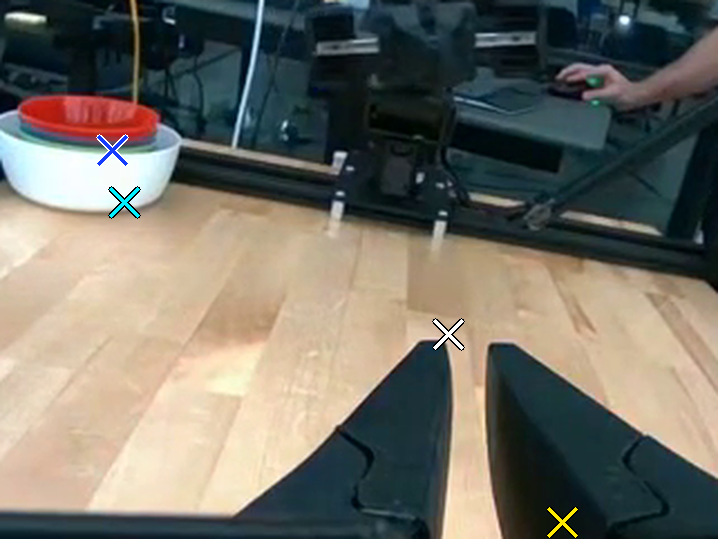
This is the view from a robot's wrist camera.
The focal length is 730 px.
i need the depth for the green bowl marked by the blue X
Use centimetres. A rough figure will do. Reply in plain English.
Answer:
The camera is separated from the green bowl marked by the blue X by 63 centimetres.
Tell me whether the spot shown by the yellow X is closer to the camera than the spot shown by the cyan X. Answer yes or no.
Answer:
yes
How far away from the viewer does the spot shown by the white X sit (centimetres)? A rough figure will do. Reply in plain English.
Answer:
The camera sees the spot shown by the white X at a depth of 55 centimetres.
